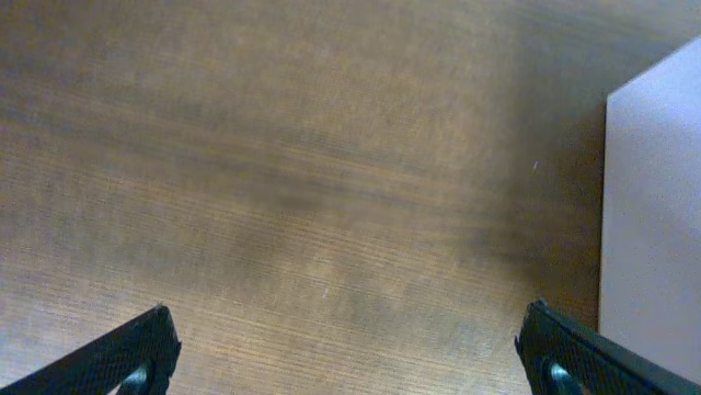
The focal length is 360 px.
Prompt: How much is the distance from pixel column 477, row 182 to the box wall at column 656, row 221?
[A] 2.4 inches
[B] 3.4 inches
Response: [B] 3.4 inches

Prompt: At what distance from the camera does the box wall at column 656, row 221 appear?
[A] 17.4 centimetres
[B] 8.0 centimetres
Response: [A] 17.4 centimetres

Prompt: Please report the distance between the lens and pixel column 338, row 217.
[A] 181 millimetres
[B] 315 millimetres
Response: [A] 181 millimetres

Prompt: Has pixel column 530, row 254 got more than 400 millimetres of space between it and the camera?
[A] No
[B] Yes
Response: [A] No

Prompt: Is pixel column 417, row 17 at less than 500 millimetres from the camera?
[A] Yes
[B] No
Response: [A] Yes

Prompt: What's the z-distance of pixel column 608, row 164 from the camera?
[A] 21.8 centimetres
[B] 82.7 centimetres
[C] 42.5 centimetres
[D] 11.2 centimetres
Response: [A] 21.8 centimetres

